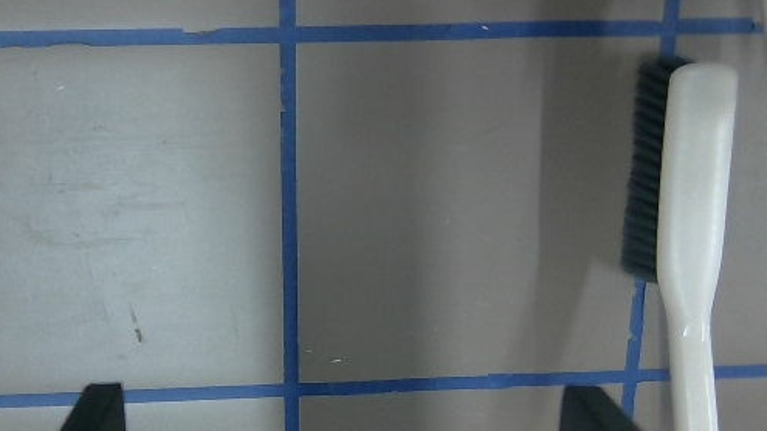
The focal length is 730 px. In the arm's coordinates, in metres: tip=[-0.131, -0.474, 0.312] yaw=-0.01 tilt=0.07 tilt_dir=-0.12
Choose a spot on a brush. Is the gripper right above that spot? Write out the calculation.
Brush: pixel (684, 231)
Where the gripper would land: (286, 184)
Offset right in the image: about 0.231 m
Offset up in the image: about -0.025 m
Image right, in the arm's axes = (cos(yaw), sin(yaw)) = (cos(-0.01), sin(-0.01)) = (1.000, -0.010)
Image up, in the arm's axes = (-sin(yaw), cos(yaw)) = (0.010, 1.000)
Move = offset right * image right + offset up * image up = 0.231 * (1.000, -0.010) + (-0.025) * (0.010, 1.000) = (0.231, -0.027) m
New position = tip + move = (-0.131, -0.474) + (0.231, -0.027) = (0.100, -0.501) m
Length of the move = sqrt(0.231^2 + (-0.027)^2) = 0.233 m
Lined up (within 0.02 m)? 0.233 >= 0.02, so no
